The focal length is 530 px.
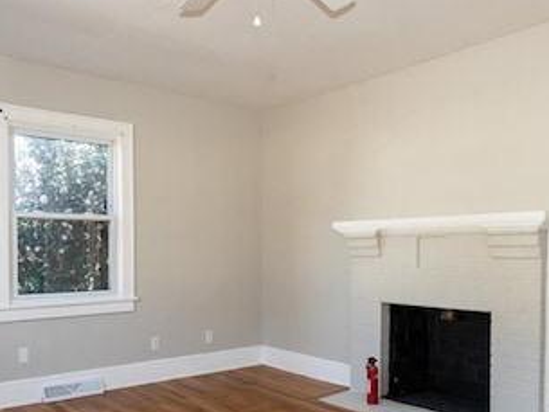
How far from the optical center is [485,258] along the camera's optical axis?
3.54 meters

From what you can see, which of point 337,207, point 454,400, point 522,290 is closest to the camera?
point 522,290

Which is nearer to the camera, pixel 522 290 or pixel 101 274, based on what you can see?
pixel 522 290

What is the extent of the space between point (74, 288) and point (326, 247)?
2249mm

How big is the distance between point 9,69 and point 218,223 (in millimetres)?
2207

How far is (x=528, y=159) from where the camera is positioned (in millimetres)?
3522

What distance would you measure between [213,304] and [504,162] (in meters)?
2.93

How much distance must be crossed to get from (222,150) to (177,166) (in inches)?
21.6

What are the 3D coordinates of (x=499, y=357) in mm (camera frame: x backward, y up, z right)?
(-3409, -1011, 1493)

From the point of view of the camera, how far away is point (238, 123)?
5508 mm

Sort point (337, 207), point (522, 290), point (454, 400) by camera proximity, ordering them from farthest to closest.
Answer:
point (337, 207), point (454, 400), point (522, 290)

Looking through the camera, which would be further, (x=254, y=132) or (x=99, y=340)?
(x=254, y=132)

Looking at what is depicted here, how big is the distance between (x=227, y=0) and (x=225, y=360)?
334cm

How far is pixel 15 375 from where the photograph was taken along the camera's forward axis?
395 cm

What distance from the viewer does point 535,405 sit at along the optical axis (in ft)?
10.5

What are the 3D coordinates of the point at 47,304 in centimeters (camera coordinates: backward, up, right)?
(-412, -80, -181)

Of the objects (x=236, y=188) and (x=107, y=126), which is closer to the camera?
(x=107, y=126)

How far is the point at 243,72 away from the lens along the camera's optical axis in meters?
4.46

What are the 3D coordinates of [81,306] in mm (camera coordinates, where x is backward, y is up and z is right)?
(-4294, -848, -1604)

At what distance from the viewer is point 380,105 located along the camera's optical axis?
4501 millimetres

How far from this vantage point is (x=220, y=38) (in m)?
3.75

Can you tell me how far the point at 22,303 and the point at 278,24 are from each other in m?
2.80

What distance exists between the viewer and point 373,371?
397 cm
